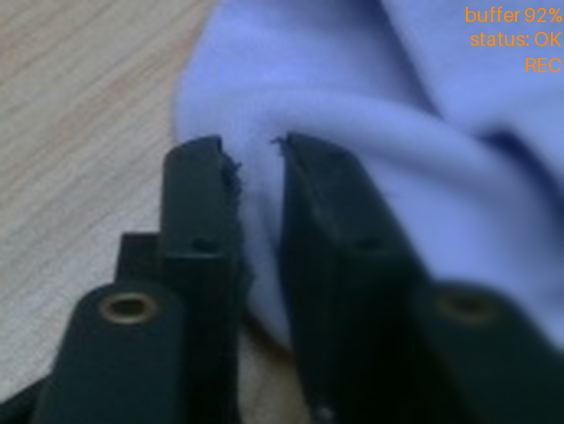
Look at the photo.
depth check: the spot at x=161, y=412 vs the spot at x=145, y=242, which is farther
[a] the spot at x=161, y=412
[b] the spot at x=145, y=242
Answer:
b
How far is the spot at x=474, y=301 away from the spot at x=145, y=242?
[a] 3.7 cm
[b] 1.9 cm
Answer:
a
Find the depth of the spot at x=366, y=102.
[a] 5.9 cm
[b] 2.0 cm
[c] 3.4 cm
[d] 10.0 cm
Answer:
d
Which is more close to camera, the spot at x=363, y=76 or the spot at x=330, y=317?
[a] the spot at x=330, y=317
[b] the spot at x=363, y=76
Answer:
a
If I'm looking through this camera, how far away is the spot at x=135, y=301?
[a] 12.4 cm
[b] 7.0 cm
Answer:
b
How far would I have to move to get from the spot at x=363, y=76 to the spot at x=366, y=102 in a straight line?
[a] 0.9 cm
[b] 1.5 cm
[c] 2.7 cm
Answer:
c
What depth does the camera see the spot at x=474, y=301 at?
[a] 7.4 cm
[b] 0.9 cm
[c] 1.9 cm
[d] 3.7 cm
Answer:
a
